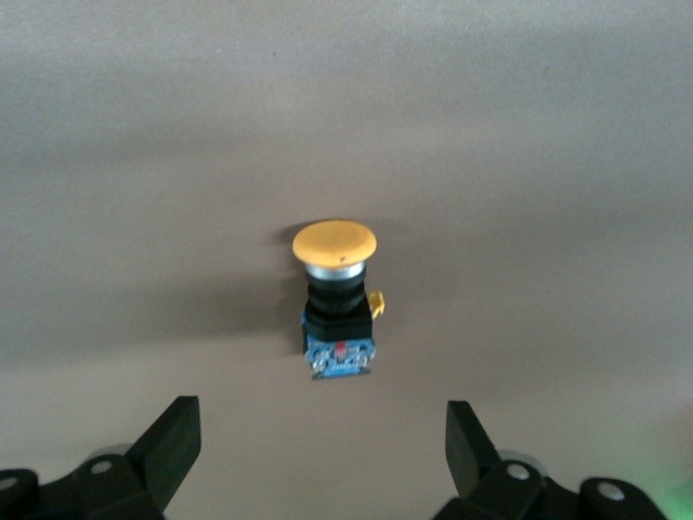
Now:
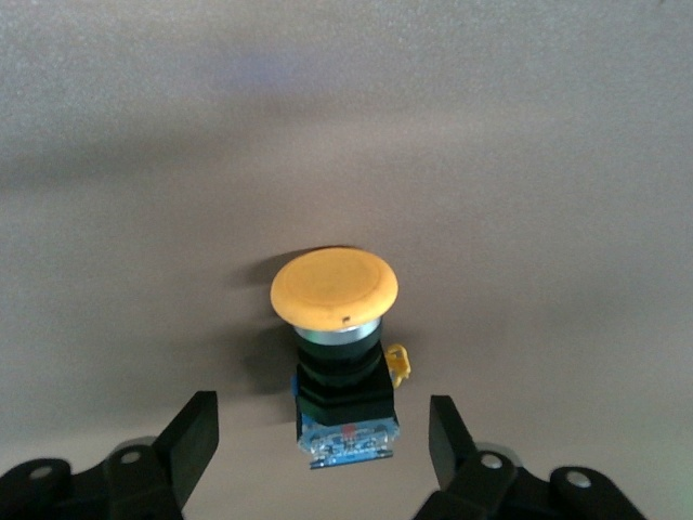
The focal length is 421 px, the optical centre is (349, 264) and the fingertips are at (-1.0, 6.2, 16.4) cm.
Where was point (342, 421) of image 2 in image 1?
[336, 339]
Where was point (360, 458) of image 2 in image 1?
[347, 373]
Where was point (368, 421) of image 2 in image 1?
[354, 341]
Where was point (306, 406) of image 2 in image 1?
[311, 328]
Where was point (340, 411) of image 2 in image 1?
[335, 331]
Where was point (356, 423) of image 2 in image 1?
[346, 341]
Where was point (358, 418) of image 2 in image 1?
[348, 337]
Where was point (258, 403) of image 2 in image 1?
[274, 336]
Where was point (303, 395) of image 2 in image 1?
[310, 320]
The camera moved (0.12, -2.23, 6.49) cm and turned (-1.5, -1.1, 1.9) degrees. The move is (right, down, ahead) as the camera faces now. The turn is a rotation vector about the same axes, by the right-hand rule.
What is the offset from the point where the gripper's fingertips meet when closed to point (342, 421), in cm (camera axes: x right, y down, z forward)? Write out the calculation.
Same point in image 1: (336, 339)
Lens distortion: small
Without the rotation = (336, 339) rotated by (1.5, 1.1, -1.9) degrees = (346, 328)
Disparity in y = 328 − 421 = -93 px
Pixels from centre = 328 − 264 = 64 px
Depth = (focal length × move down − pixels from centre × move ahead) / disparity = (421 × (-2.23) − 64 × 6.49) / (-93) = (-938.83 − 415.36) / (-93) = -1354.19 / (-93) = 14.6 cm
Right of the camera = (x − centre x) × depth / focal length = (342 − 349) × 14.6 / 421 = -0.2 cm
Down from the camera = (y − centre y) × depth / focal length = (421 − 264) × 14.6 / 421 = 5.4 cm
From the fingertips = (right, down, depth) − fingertips = (-0.2, 5.4, 14.6) − (-1.0, 6.2, 16.4) = (0.8, -0.8, -1.8) cm
Would the fingertips close on that exact spot? yes
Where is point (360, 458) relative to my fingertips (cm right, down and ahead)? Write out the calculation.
Same point in image 1: (347, 373)
Lens distortion: small
Without the rotation = (347, 373) rotated by (1.5, 1.1, -1.9) degrees = (358, 361)
Disparity in y = 361 − 458 = -97 px
Pixels from centre = 361 − 264 = 97 px
Depth = (focal length × move down − pixels from centre × move ahead) / disparity = (421 × (-2.23) − 97 × 6.49) / (-97) = (-938.83 − 629.53) / (-97) = -1568.36 / (-97) = 16.2 cm
Right of the camera = (x − centre x) × depth / focal length = (360 − 349) × 16.2 / 421 = 0.4 cm
Down from the camera = (y − centre y) × depth / focal length = (458 − 264) × 16.2 / 421 = 7.5 cm
From the fingertips = (right, down, depth) − fingertips = (0.4, 7.5, 16.2) − (-1.0, 6.2, 16.4) = (1.4, 1.3, -0.2) cm
Would the fingertips close on that exact spot? maybe
